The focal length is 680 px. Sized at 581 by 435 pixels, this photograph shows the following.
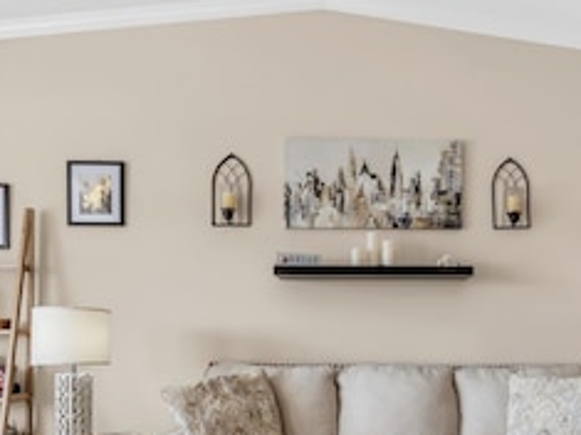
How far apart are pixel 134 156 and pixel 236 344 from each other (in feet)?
3.80

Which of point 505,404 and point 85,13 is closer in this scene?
point 505,404

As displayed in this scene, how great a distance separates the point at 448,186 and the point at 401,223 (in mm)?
328

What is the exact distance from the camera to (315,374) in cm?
332

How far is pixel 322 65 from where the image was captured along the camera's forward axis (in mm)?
3924

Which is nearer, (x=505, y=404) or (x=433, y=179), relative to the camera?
(x=505, y=404)

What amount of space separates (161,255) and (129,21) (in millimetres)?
1285

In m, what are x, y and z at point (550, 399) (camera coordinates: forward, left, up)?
(2.81, -1.16, -0.81)

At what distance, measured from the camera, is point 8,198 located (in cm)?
399

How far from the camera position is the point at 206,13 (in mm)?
4039

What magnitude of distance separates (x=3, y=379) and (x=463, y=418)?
7.86 ft

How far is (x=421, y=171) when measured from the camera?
3.72 m

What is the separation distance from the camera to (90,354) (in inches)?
127

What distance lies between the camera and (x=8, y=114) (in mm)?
4086

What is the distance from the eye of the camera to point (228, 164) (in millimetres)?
3882

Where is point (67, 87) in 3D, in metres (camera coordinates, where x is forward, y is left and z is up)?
(4.08, 1.15, 0.66)

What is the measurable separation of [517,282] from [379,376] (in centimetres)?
98

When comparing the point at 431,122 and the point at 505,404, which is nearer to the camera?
the point at 505,404

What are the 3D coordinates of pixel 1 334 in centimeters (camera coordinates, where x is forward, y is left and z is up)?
(369, 144, -63)

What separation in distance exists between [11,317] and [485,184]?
104 inches

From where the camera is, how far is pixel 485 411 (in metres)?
3.10
